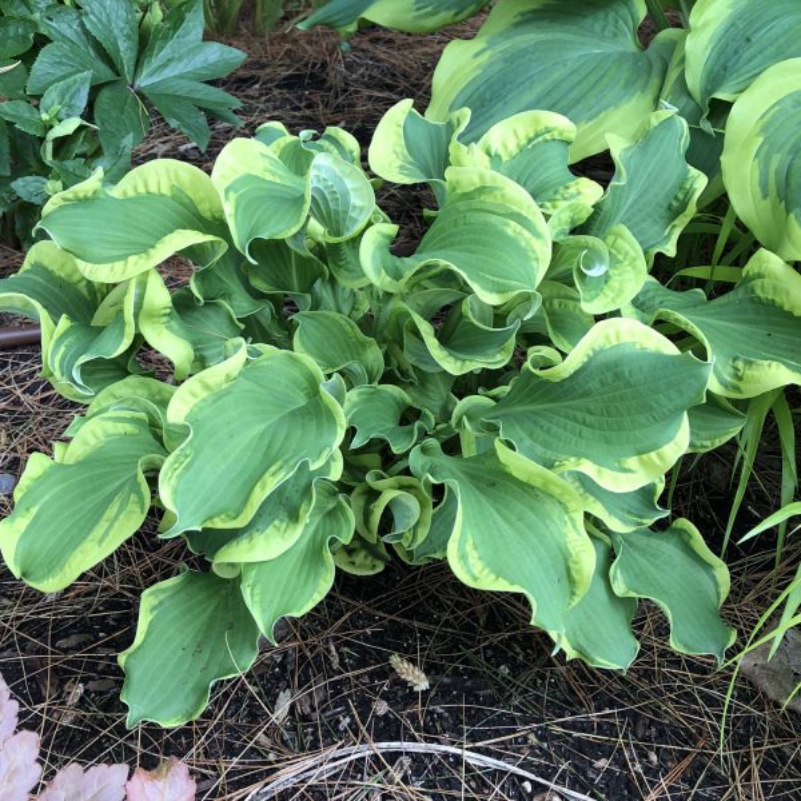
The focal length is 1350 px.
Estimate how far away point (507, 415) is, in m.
0.795
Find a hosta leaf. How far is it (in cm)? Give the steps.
Pixel: (606, 395)
Endpoints: (473, 427), (705, 387)
Size in pixels = √((705 − 473)² + (427 − 387)²) = 235 px
Actual size ≈ 13.2 cm
Distance = focal length × actual size / size in pixels = 1350 × 13.2 / 235 = 75.8 cm
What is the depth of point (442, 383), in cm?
86.8
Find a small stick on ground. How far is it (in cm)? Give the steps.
Pixel: (415, 748)
Endpoints: (247, 798), (589, 796)
Size in pixels = √((589 − 247)² + (798 − 796)²) = 342 px
Actual size ≈ 20.5 cm
Distance = focal length × actual size / size in pixels = 1350 × 20.5 / 342 = 80.9 cm
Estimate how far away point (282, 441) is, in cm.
73.1
